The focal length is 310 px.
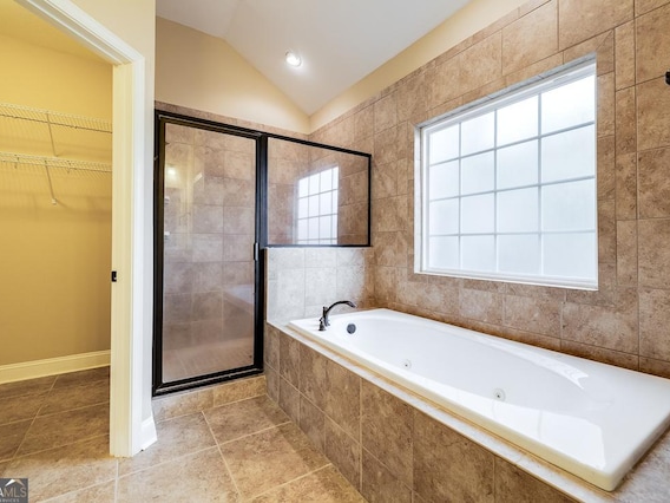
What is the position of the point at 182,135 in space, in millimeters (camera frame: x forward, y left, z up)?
(2042, 1026, 781)

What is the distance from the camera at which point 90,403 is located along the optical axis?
6.72 feet

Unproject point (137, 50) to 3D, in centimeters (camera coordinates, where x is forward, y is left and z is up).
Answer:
(157, 102, 104)

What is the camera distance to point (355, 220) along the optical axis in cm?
284

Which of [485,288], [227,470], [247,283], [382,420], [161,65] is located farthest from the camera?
[161,65]

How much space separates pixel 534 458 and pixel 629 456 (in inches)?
8.4

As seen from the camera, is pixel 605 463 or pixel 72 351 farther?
pixel 72 351

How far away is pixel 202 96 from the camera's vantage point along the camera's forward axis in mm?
2959

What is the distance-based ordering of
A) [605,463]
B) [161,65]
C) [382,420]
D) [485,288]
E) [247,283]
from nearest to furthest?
[605,463] → [382,420] → [485,288] → [247,283] → [161,65]

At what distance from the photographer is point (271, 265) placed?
2266 millimetres

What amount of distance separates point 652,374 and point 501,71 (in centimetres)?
171

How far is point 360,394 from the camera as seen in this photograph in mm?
1308

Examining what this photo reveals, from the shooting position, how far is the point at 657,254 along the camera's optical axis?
4.28ft

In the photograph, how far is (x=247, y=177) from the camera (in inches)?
90.8

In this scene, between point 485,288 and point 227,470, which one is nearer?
point 227,470

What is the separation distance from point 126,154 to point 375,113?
1964 mm

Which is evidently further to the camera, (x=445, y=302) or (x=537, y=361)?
(x=445, y=302)

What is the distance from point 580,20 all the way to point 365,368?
77.8 inches

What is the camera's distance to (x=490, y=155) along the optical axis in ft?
6.79

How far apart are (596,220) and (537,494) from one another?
1323 mm

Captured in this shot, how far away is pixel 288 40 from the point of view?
280cm

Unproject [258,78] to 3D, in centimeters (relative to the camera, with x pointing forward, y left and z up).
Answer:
(328, 82, 186)

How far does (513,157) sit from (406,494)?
6.20 ft
